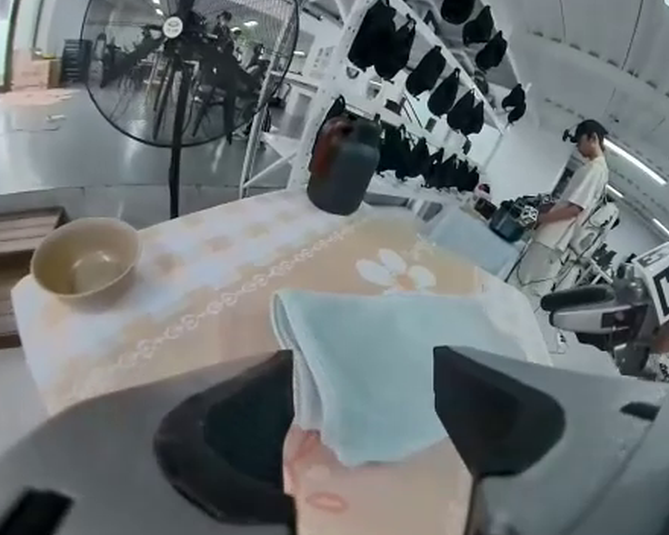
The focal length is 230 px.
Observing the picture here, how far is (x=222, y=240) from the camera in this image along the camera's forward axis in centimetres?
33.1

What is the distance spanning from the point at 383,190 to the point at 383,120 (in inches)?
16.77

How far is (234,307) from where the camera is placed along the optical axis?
25.8 centimetres

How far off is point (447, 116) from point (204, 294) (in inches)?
60.69

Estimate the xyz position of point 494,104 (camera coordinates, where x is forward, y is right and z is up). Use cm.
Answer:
(146.1, 143.6, 147.2)

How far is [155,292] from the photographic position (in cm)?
23.1

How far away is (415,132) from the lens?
41.51 inches

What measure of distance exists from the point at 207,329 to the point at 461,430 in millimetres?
236

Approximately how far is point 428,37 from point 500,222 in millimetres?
1331

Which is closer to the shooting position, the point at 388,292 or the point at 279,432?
the point at 279,432

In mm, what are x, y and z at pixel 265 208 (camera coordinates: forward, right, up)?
(437, -137, 112)

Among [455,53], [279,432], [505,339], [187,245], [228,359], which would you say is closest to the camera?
[279,432]

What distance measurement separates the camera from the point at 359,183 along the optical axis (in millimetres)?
487

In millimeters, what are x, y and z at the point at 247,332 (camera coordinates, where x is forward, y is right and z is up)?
(242, -93, -70)

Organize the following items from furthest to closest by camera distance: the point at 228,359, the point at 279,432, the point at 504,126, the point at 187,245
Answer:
the point at 504,126
the point at 187,245
the point at 228,359
the point at 279,432

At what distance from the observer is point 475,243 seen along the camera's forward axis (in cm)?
147.6

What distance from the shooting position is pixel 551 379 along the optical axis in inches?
1.69

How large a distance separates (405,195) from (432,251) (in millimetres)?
972

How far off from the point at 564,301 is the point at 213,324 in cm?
43.5

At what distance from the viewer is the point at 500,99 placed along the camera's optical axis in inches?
55.49

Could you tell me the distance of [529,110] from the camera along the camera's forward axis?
2.824m

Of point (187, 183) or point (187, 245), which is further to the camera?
point (187, 183)

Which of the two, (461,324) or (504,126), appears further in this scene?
(504,126)
